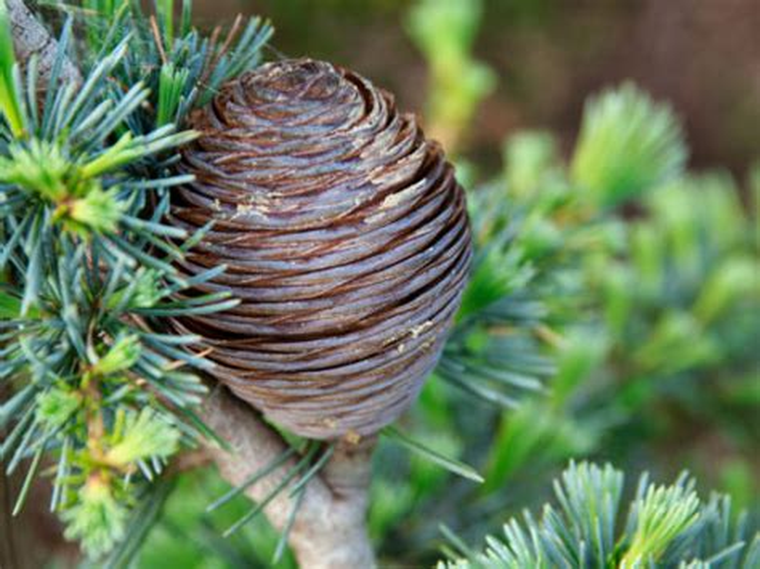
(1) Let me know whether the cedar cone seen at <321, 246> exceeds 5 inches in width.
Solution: No
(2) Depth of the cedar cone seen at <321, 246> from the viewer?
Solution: Roughly 11.3 inches
